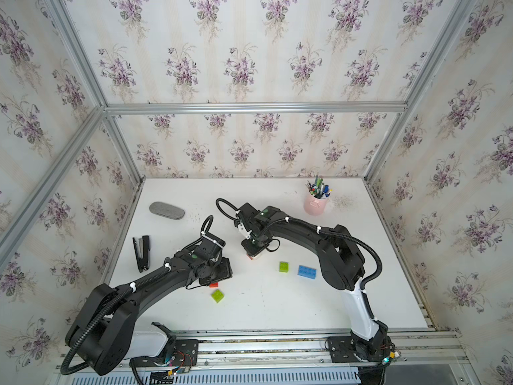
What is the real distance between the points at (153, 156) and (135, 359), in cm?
81.4
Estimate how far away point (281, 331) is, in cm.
80.1
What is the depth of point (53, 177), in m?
0.685
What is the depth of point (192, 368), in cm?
71.8
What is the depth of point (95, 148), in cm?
89.8
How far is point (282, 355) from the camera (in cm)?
74.2
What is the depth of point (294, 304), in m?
0.836
